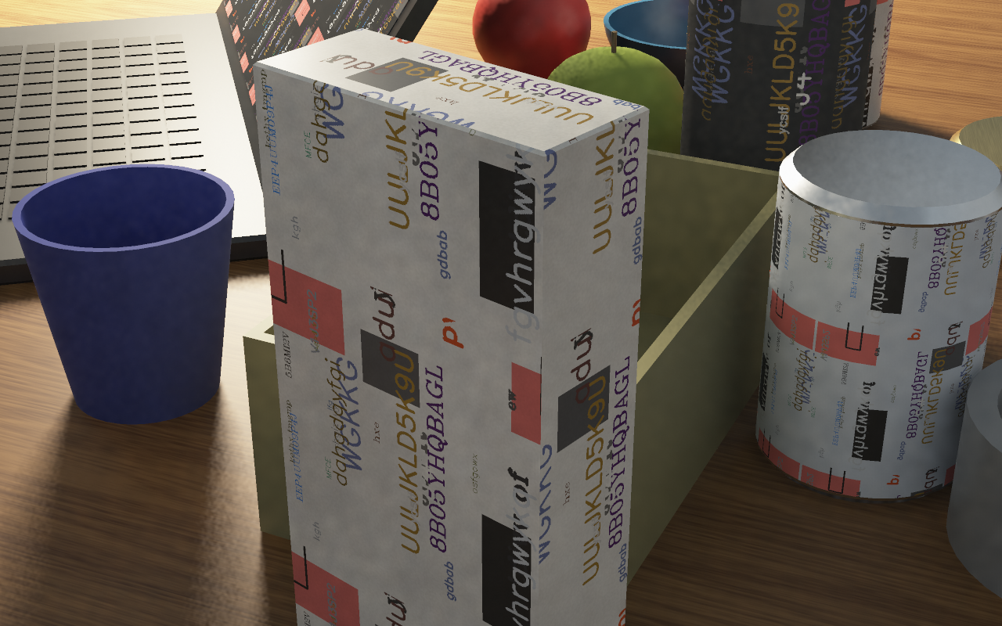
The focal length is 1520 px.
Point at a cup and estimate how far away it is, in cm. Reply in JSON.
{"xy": [134, 297], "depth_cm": 52.8}
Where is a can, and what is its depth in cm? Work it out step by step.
Pixel: (877, 311)
Opposite edges: (863, 502), (897, 131)
Apparent span = √((897 - 863)² + (502 - 131)²) = 373 px
Physical span ≈ 12.7 cm
Distance from the camera = focal length · physical span / apparent span = 1520 · 12.7 / 373 = 51.8 cm
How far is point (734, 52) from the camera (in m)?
0.605
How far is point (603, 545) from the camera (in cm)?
39.4
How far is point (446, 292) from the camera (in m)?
0.358
